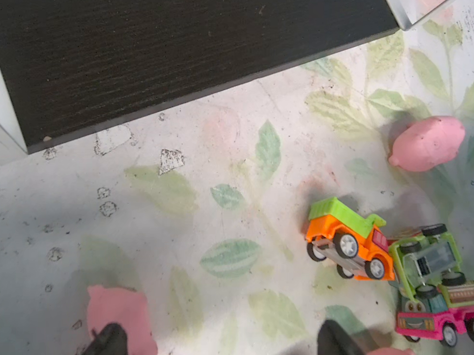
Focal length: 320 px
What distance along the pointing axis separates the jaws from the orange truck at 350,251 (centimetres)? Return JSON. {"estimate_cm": 7.0}
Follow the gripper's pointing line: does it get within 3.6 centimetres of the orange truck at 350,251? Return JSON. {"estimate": false}
